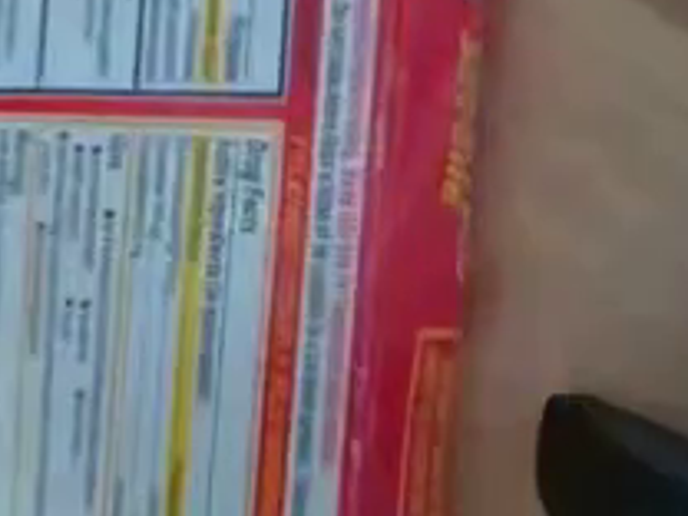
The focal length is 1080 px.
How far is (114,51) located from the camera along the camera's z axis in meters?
0.114

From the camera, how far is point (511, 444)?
13.1cm

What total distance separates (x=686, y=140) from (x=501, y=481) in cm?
4.3

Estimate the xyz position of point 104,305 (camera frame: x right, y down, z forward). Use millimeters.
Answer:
(-26, 5, 116)

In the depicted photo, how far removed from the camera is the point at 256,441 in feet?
0.363

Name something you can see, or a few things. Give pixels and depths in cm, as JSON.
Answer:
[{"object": "red-white flat packet", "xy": [147, 147], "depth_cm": 11.3}]

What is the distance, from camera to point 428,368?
116 mm

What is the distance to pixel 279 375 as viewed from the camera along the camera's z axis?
0.110 metres

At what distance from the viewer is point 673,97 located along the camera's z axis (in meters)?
0.123

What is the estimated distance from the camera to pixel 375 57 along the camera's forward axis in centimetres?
10.6

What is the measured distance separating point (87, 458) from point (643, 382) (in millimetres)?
61

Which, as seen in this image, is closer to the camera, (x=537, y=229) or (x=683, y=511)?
(x=683, y=511)

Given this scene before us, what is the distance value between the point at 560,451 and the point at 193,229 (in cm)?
4.2

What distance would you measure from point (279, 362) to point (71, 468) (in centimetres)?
2.8

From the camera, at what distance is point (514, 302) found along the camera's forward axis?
0.130 m

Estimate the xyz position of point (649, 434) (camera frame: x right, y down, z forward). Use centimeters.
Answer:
(2.6, 1.6, 10.2)
